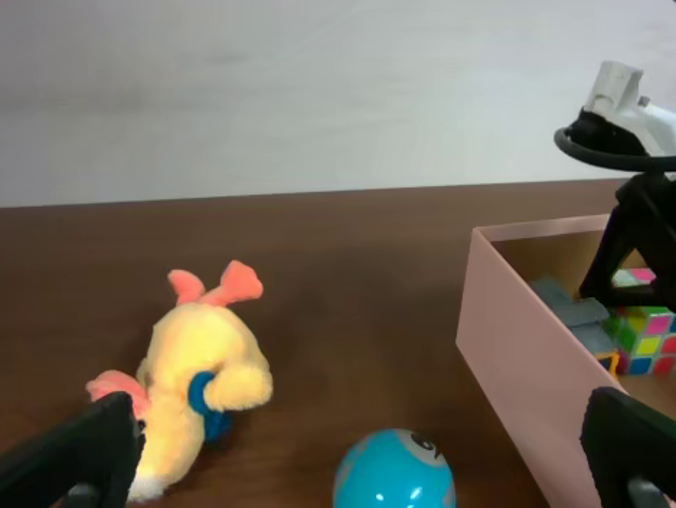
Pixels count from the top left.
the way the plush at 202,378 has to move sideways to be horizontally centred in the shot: right.
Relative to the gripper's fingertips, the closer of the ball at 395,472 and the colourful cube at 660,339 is the ball.
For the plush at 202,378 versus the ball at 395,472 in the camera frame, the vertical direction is up.
